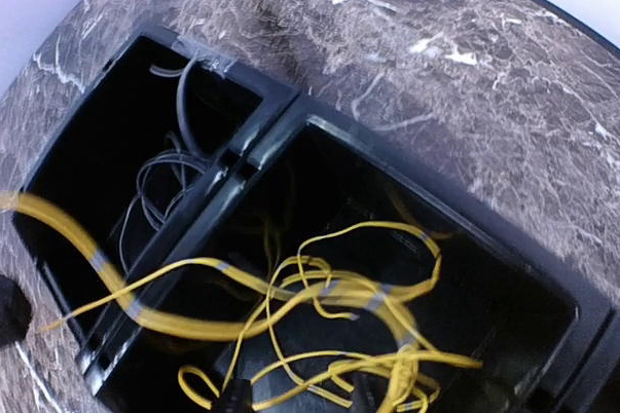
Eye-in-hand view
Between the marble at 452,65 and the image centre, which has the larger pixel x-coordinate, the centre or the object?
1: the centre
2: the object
2

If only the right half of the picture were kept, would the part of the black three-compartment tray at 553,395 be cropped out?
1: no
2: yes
1

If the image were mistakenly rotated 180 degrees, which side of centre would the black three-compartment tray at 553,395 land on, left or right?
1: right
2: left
2

